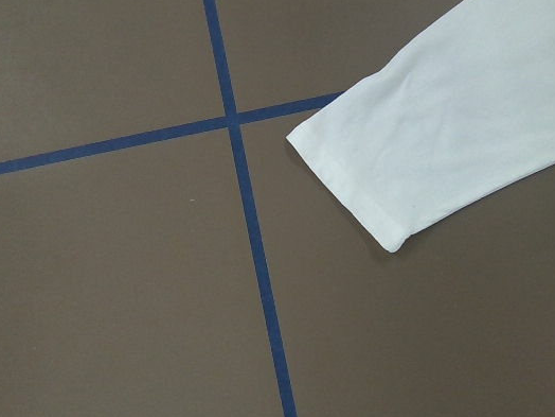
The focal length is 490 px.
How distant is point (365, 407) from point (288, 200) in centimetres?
17.9

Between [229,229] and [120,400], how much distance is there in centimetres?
16.3

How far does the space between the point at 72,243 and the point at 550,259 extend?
0.39 m

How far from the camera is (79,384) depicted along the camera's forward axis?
0.41 m

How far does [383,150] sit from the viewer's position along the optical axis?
40.7 cm

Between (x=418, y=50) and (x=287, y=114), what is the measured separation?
0.404 ft

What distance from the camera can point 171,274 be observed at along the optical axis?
16.14 inches

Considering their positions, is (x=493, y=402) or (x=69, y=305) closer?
(x=493, y=402)

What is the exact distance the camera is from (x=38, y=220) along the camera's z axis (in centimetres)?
42.1

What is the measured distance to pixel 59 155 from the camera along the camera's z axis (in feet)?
1.40

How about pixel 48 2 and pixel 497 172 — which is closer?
pixel 497 172

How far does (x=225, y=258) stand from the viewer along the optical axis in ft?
1.34

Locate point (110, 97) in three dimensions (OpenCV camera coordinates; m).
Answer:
(-0.141, -0.094, 0.425)

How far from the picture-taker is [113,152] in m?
0.42

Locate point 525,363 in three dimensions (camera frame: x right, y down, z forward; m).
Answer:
(0.198, 0.124, 0.384)

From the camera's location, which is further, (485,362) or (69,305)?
(69,305)

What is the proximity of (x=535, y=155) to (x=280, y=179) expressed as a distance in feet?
0.69

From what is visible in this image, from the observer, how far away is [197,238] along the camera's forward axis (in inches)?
16.19

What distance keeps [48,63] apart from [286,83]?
205 mm

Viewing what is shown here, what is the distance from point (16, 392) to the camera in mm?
410

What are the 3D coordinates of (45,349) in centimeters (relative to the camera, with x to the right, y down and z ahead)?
(-19.0, 11.6, 41.1)
